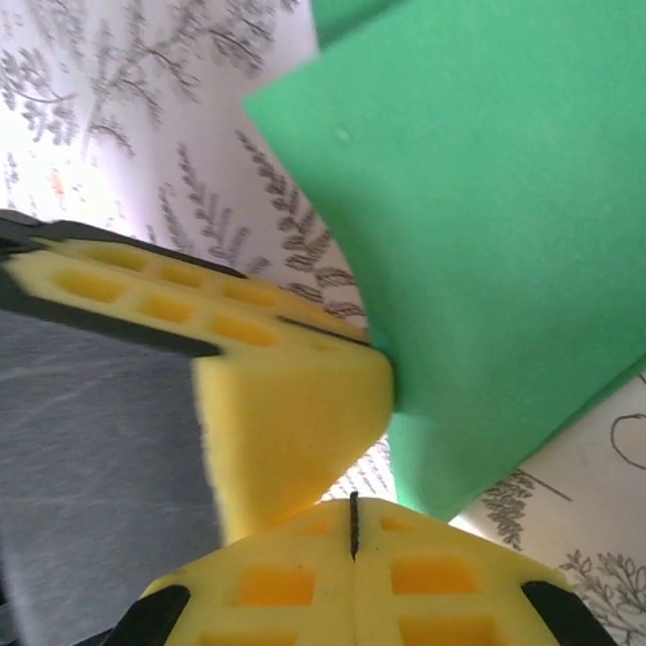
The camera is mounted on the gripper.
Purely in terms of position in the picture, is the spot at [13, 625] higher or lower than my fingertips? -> lower
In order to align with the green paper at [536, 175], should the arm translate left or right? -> right
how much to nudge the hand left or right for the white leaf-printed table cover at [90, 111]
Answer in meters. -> left: 0.086
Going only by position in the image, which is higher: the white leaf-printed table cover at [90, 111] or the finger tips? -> the white leaf-printed table cover at [90, 111]
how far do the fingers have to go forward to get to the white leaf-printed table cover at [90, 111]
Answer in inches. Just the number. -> 4.7
